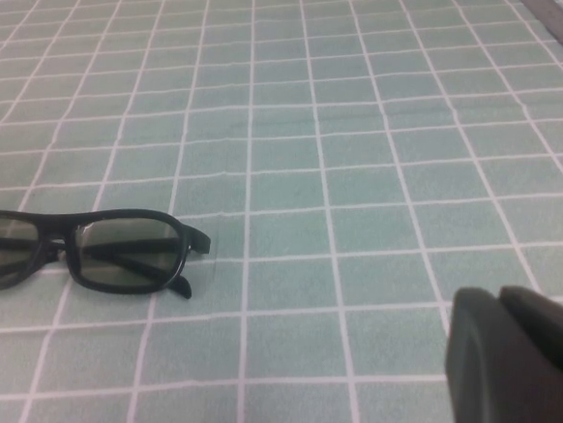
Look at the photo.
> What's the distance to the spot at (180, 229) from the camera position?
13.7 in
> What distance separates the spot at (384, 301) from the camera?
12.3 in
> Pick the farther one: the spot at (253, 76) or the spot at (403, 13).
the spot at (403, 13)
